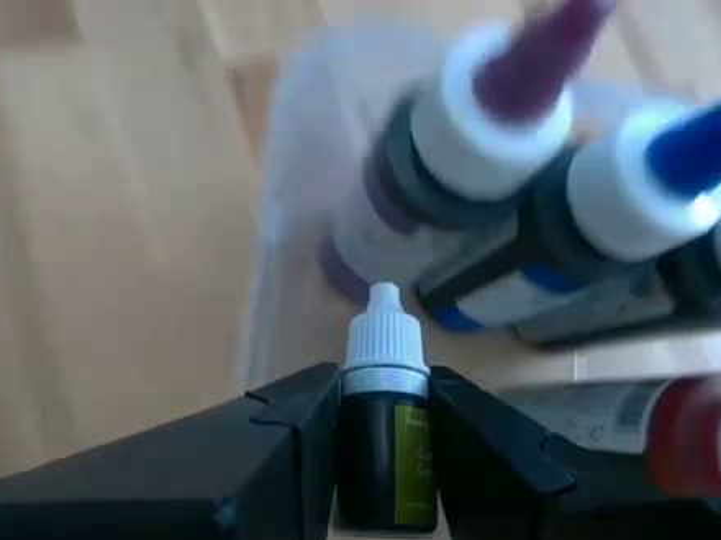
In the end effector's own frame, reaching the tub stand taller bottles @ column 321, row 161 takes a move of 1.6 centimeters left, 3.4 centimeters up and 10.1 centimeters forward.
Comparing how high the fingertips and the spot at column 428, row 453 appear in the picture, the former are higher.
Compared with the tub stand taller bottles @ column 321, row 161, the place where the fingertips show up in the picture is lower.
